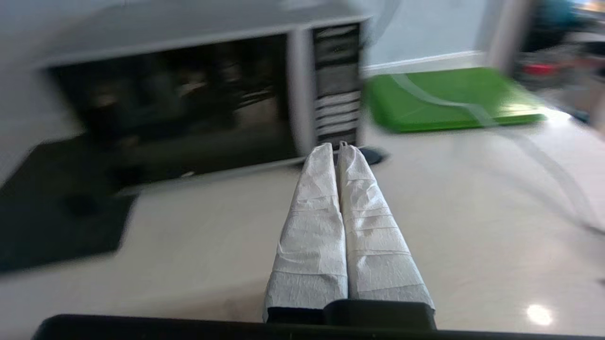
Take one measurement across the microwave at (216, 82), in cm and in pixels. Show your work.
Actual size ≈ 46.3 cm
Edge pixels: (67, 104), (360, 61)
Apparent size = √((360 − 67)² + (104 − 61)²) = 296 px
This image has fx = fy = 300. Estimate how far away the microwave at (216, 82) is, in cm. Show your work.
Distance = focal length × actual size / apparent size = 300 × 46.3 / 296 = 46.9 cm
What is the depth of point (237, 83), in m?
0.490
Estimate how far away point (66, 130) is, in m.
0.804
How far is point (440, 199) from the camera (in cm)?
55.2
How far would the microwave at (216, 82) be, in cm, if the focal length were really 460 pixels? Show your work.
Distance = focal length × actual size / apparent size = 460 × 46.3 / 296 = 72.0 cm
